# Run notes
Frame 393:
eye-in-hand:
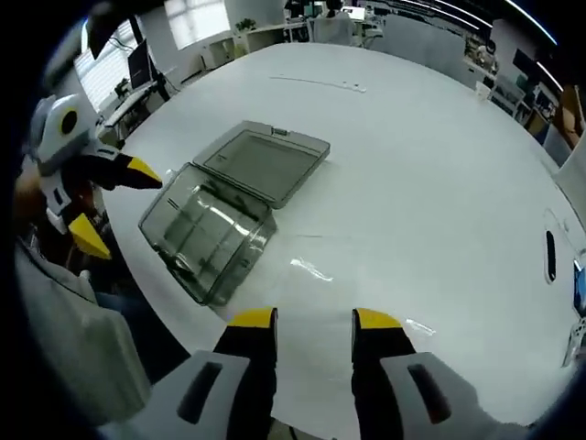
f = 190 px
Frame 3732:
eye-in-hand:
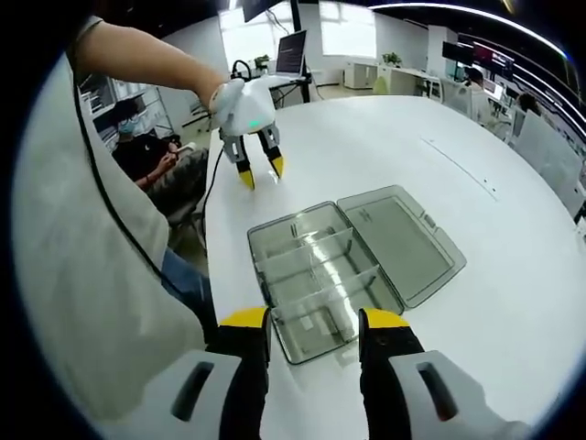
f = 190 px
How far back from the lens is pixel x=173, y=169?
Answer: 80.5 cm
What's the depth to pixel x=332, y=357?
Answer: 16.8 cm
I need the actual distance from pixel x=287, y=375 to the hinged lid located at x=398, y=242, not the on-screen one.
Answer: 21.1 cm
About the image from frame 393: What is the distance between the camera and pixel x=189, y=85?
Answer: 56.2 cm
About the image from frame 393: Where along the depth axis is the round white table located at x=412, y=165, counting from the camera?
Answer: 25.5 cm
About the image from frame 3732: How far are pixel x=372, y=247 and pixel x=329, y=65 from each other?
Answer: 497.4 cm
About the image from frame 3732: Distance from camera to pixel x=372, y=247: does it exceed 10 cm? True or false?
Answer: true
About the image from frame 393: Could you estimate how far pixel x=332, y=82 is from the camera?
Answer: 40.4 cm
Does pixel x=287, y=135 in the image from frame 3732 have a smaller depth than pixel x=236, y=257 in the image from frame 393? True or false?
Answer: false
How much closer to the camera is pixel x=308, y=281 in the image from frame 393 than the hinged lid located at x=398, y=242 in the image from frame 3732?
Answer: 4.3 cm
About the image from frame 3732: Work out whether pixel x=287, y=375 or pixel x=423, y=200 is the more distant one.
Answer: pixel x=423, y=200
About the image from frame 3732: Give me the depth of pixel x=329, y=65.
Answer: 344.6 cm
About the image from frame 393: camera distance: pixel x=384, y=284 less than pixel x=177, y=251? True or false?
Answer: true
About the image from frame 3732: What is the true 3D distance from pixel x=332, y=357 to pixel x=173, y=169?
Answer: 105.9 cm
